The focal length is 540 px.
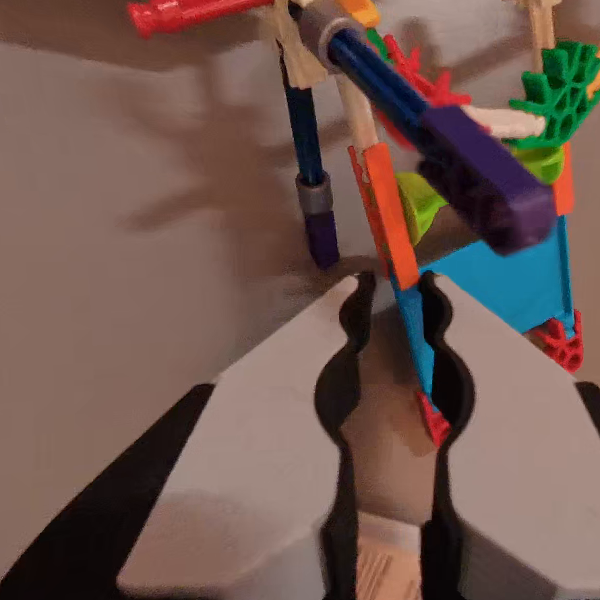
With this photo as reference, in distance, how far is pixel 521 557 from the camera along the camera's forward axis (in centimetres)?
6.1

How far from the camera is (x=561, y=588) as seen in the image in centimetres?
5.7

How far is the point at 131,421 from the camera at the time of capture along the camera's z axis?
0.583ft

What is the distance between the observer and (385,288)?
0.584ft

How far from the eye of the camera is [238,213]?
174mm

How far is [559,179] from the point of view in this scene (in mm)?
137

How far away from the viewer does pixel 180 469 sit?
0.264 ft

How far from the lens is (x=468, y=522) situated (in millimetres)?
66

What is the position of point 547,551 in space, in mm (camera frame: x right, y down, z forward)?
(31, 31, 61)

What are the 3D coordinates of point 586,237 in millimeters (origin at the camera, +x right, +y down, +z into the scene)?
(102, -22, 178)

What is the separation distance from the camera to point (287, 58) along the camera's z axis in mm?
114
